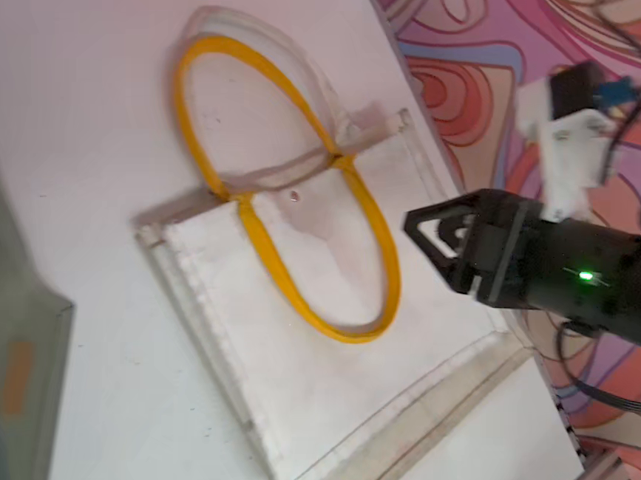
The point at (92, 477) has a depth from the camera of 0.355 metres.
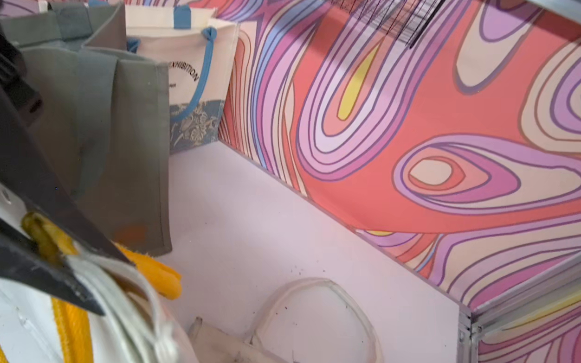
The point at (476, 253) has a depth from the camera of 0.708 metres.
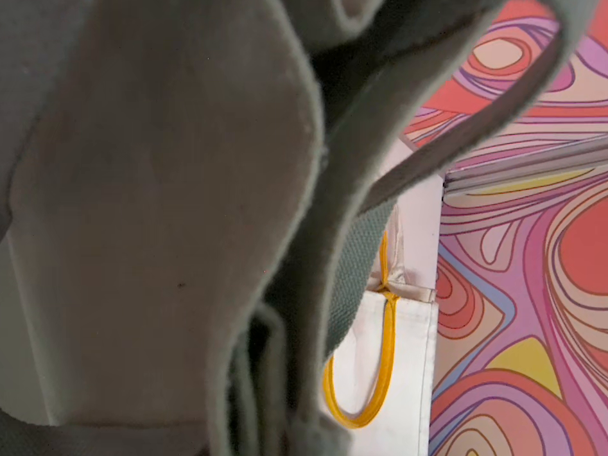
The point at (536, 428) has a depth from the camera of 0.711 metres.
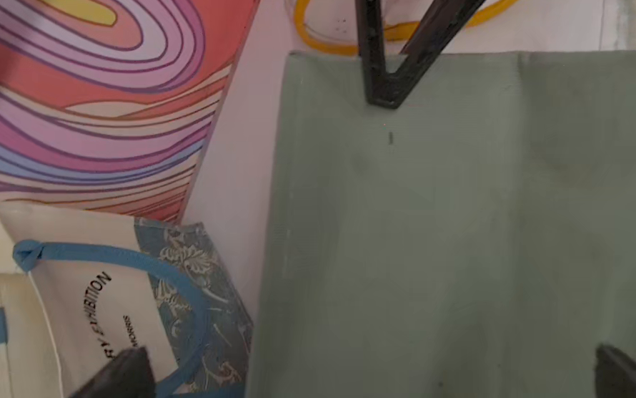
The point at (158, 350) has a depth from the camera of 0.536 metres.
